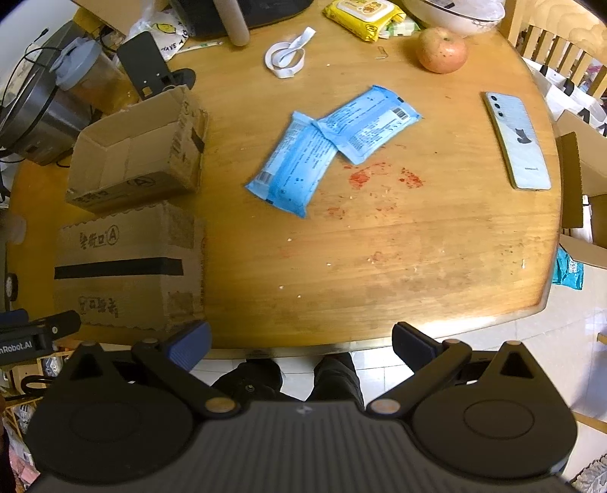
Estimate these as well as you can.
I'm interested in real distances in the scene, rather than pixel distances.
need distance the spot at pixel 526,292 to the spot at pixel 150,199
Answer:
52.4 cm
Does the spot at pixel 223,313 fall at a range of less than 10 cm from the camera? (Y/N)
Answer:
N
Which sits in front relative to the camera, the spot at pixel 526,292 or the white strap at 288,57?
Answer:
the spot at pixel 526,292
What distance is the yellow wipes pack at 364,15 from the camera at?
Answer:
31.9 cm
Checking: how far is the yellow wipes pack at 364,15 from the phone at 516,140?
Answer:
29.7 cm
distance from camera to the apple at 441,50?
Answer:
27.4 cm
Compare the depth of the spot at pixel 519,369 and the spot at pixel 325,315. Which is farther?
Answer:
the spot at pixel 325,315
